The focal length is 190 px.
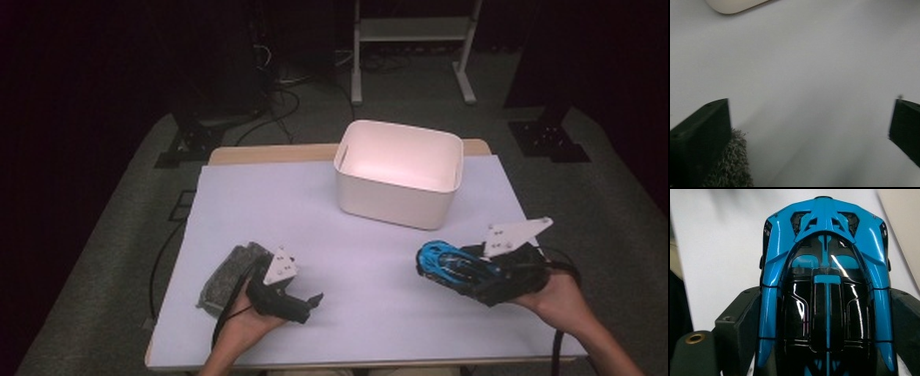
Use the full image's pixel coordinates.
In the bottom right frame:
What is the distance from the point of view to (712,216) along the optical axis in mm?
291

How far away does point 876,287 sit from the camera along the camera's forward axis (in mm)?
85

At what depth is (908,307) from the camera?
0.236ft

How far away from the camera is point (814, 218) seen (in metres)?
0.098

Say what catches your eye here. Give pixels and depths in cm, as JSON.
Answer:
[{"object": "blue toy car", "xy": [824, 288], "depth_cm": 8.6}]

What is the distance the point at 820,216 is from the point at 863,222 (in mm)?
23

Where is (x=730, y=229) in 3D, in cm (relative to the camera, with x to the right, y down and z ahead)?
(-9.3, -7.7, 28.0)

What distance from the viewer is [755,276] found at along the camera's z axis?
9.63 inches

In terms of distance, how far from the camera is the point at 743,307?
0.075 meters

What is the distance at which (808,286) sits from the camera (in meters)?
0.088

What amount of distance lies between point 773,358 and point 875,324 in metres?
0.047

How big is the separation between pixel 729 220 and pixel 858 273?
25.2 centimetres

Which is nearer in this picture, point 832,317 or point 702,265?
point 832,317

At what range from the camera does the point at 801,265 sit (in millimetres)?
92

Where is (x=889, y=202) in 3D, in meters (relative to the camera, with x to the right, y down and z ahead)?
(0.156, -0.133, 0.306)

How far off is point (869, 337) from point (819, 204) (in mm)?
72

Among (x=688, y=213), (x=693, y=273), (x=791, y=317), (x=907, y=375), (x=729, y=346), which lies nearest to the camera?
(x=729, y=346)

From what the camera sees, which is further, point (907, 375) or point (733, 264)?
point (733, 264)
